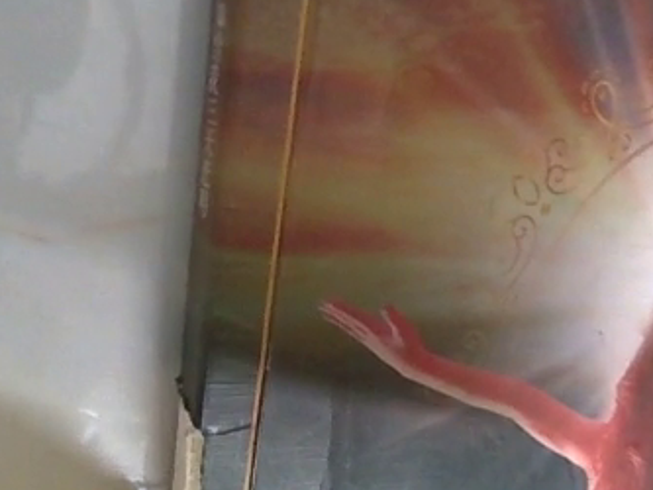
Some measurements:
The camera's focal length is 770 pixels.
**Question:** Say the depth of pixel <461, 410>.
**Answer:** 3.7 in

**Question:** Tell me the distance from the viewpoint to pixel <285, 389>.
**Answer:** 3.3 in

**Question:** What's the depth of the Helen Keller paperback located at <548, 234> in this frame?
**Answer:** 3.6 in

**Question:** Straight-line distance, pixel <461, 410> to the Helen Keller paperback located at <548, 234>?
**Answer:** 1.0 in

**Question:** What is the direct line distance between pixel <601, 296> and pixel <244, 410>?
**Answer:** 1.9 in

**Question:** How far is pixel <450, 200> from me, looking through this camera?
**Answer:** 3.3 in

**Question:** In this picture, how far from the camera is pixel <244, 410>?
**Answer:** 3.3 in

